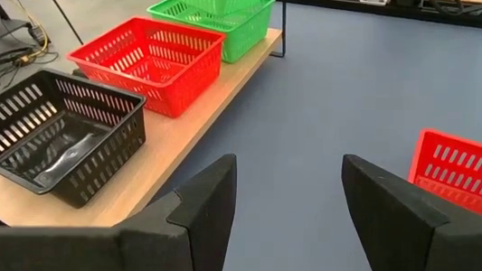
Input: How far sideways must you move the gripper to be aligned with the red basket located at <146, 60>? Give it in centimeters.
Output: 17.6 centimeters left
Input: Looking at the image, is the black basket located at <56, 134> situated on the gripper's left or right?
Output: left
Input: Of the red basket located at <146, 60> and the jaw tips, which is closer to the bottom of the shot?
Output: the jaw tips
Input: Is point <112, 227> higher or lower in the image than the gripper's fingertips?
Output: lower
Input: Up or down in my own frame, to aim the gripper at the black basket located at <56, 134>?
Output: down
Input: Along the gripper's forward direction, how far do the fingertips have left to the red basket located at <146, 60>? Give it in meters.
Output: roughly 0.325 meters
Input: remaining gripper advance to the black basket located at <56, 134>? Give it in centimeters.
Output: roughly 20.1 centimeters
